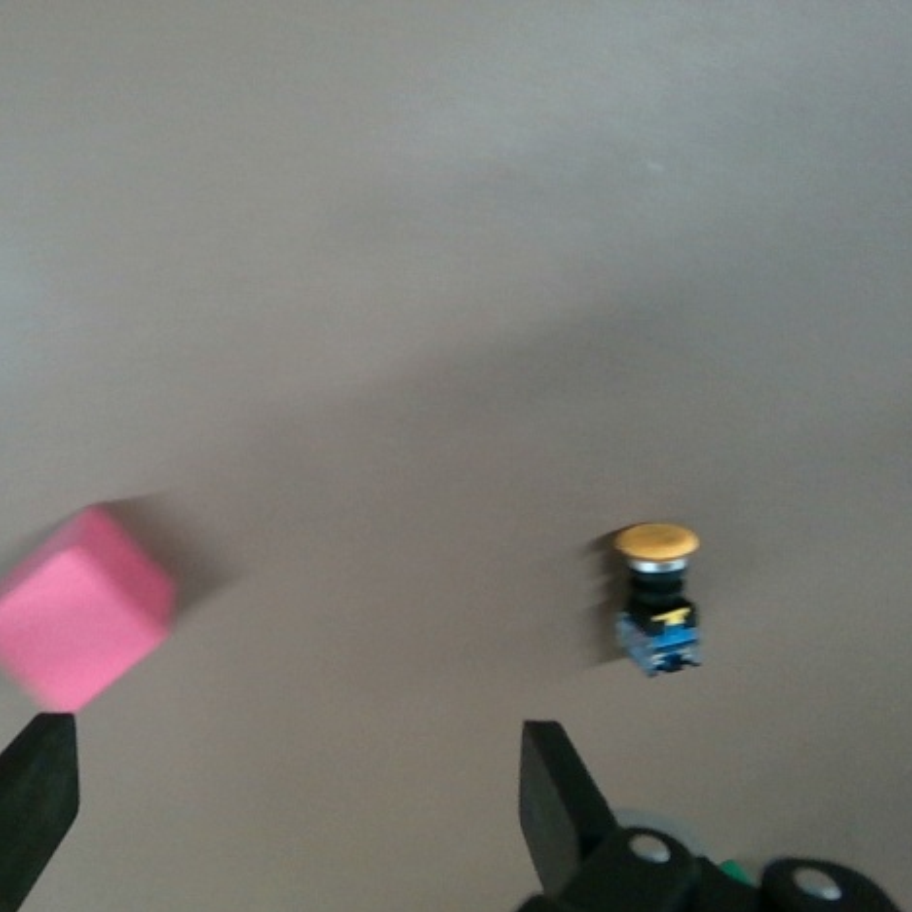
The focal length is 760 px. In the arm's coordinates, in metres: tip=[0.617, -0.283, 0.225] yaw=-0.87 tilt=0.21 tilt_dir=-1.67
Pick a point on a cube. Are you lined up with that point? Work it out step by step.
Cube: at (82, 608)
Spot straight below the gripper: (262, 496)
Gap right in the image: about -0.080 m
Gap up in the image: about -0.030 m
Image right, in the arm's axes = (cos(yaw), sin(yaw)) = (cos(-0.87), sin(-0.87)) = (0.645, -0.764)
Image up, in the arm's axes = (-sin(yaw), cos(yaw)) = (0.764, 0.645)
Move = gap right * image right + gap up * image up = -0.080 * (0.645, -0.764) + (-0.030) * (0.764, 0.645) = (-0.075, 0.042) m
Goal = tip + move = (0.617, -0.283) + (-0.075, 0.042) = (0.542, -0.241) m
Length of the move = sqrt((-0.075)^2 + 0.042^2) = 0.086 m
Lined up (within 0.02 m)? 0.086 >= 0.02, so no
